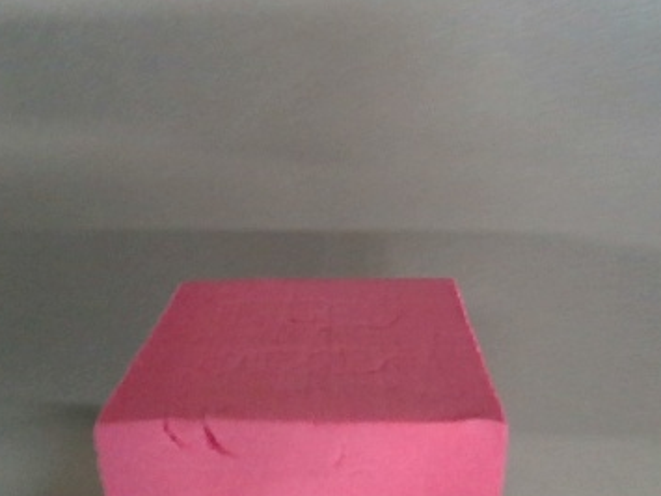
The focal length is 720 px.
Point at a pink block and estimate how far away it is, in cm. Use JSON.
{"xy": [300, 433], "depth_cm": 10.7}
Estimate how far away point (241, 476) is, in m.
0.108
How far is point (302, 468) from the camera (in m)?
0.109
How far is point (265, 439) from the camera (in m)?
0.107
